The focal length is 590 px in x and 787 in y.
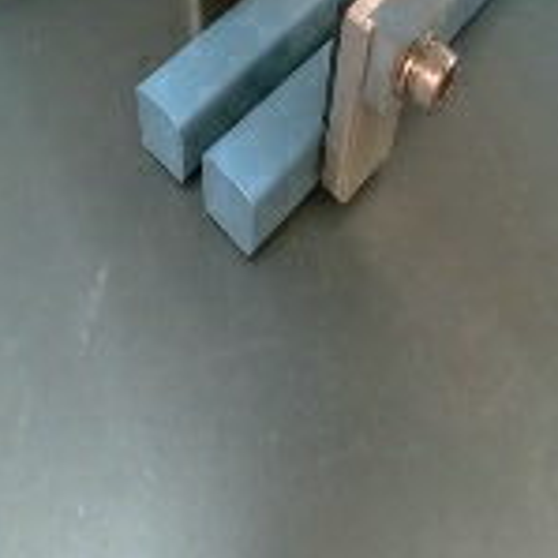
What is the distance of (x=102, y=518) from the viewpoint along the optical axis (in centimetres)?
10.9

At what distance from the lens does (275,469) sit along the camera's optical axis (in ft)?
0.378

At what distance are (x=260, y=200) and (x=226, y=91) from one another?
1.04 inches

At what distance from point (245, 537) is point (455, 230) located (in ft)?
0.238

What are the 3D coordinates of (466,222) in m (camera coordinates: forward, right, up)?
(0.143, 0.045, 0.010)

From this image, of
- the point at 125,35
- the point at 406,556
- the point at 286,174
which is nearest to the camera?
the point at 406,556

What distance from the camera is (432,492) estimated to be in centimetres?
11.5

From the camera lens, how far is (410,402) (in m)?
0.123

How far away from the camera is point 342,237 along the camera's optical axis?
0.139 metres

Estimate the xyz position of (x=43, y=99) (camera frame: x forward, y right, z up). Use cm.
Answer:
(15.2, -6.4, 3.6)

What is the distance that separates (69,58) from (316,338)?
0.305ft

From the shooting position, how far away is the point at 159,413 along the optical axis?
0.388 ft

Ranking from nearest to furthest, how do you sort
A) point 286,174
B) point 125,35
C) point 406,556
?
1. point 406,556
2. point 286,174
3. point 125,35

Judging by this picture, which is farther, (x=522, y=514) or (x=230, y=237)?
(x=230, y=237)

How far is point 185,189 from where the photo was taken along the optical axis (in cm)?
14.2

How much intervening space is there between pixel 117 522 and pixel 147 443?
0.040 ft

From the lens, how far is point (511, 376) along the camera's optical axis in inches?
4.98

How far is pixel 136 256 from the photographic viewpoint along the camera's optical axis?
133 millimetres

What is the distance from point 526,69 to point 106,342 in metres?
0.127

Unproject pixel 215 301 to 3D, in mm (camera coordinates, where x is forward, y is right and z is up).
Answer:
(130, -14, -4)

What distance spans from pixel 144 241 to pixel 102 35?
5.8 cm

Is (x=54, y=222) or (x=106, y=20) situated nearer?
(x=54, y=222)

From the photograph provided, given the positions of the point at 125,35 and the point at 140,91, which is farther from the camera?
the point at 125,35
